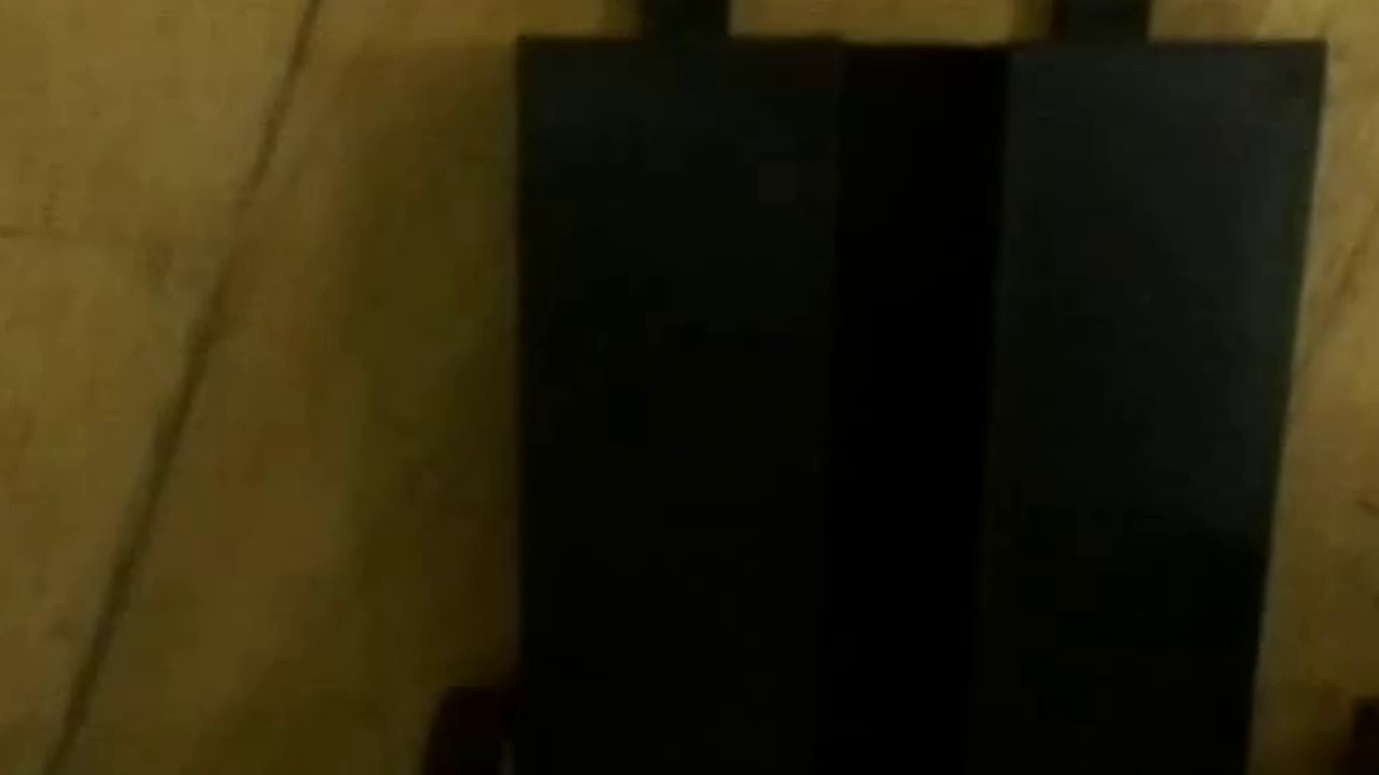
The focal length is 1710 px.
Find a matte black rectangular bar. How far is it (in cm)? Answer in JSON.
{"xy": [1153, 129], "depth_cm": 13.7}
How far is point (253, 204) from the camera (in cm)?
14.9
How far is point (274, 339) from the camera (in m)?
0.15
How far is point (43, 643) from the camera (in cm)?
15.8
